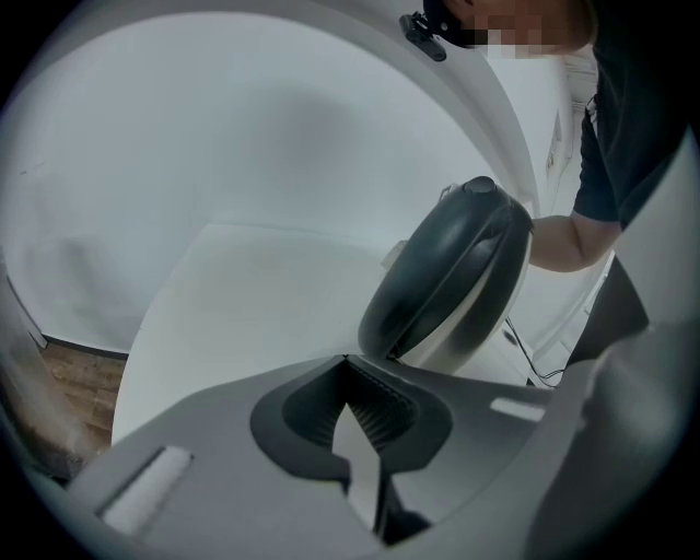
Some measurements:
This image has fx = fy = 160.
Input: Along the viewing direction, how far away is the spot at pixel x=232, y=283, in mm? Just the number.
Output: 214
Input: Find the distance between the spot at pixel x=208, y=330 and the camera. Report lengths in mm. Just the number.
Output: 144
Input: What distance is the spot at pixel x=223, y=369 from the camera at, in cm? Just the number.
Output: 12.1
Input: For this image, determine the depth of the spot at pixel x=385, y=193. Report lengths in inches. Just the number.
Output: 19.3
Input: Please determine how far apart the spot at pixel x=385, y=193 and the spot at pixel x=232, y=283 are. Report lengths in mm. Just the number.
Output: 491
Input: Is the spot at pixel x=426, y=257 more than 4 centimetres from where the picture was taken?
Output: yes
